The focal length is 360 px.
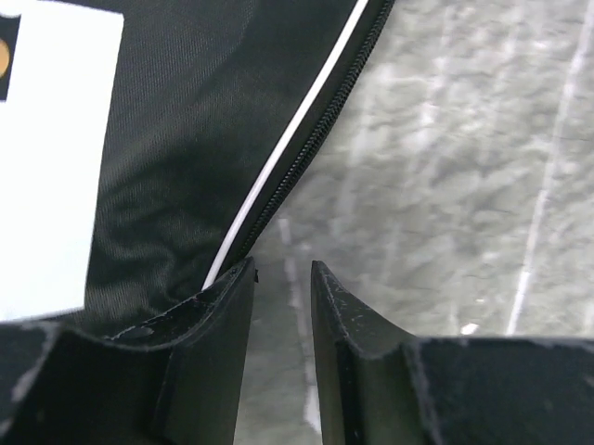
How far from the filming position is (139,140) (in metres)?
0.140

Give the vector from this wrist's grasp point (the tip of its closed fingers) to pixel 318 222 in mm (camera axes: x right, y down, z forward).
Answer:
(16, -19, 9)

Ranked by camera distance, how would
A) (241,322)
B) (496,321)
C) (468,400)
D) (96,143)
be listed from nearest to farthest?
(468,400) < (241,322) < (96,143) < (496,321)

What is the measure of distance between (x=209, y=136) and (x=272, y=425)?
0.429 feet

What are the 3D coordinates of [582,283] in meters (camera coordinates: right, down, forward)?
(0.157, 0.032, 0.196)

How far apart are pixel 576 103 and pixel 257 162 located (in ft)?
0.542

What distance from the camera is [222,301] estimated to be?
96 mm

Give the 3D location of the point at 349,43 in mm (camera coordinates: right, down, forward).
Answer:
(22, -75, 149)

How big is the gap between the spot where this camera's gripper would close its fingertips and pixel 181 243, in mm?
43

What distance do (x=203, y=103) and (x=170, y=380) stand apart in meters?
0.121

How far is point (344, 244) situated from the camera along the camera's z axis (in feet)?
0.531

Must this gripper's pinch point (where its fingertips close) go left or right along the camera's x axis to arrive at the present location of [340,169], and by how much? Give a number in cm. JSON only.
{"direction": "right", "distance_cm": 2.5}

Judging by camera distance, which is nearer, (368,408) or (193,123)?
(368,408)

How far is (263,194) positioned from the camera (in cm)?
15.3

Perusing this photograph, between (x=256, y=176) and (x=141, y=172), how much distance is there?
45 mm

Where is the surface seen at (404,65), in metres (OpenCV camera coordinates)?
(0.048, -0.070, 0.159)

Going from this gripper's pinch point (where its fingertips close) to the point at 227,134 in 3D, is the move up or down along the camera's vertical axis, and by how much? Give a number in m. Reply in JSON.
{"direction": "up", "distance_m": 0.055}

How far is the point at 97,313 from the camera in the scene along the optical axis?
0.143 metres

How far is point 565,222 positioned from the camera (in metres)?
0.189

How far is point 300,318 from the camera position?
0.161 meters

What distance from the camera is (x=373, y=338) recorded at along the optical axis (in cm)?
7.2

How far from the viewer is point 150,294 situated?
14.9 centimetres

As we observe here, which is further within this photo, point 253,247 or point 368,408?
point 253,247

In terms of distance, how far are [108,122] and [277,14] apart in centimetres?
7.8

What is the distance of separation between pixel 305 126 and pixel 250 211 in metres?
0.043

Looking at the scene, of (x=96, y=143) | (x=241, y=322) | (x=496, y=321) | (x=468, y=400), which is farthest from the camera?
(x=496, y=321)

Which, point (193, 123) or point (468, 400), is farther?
point (193, 123)
